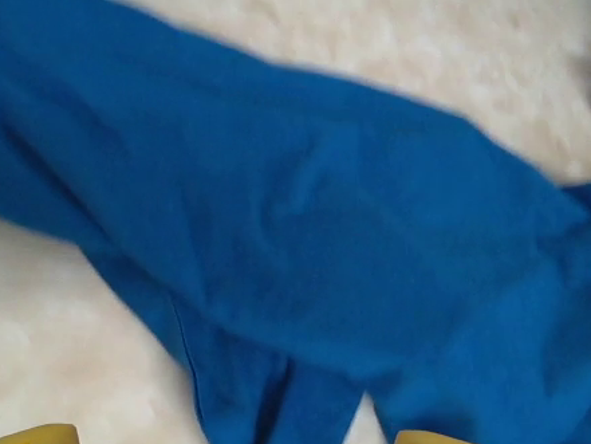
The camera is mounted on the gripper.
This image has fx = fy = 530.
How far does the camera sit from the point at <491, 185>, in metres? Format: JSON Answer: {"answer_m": 0.339}
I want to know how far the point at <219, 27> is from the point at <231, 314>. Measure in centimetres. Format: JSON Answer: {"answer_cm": 18.1}
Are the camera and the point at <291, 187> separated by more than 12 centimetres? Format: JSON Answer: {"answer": true}
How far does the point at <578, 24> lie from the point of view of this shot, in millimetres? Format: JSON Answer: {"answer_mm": 490}
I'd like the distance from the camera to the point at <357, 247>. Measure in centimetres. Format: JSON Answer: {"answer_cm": 27.3}
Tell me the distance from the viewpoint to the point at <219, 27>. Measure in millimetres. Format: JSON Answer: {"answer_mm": 322}
